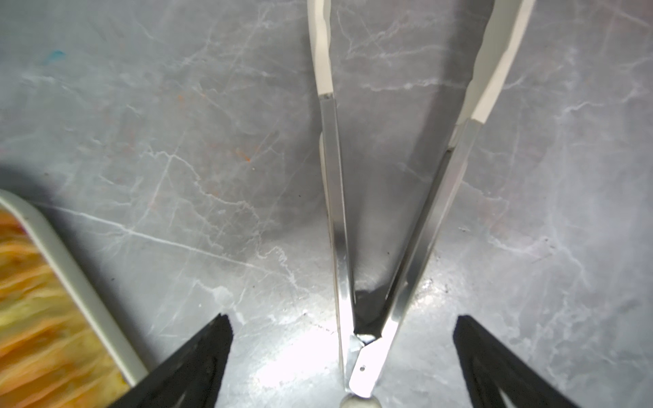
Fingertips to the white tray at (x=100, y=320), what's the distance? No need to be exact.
approximately 14 cm
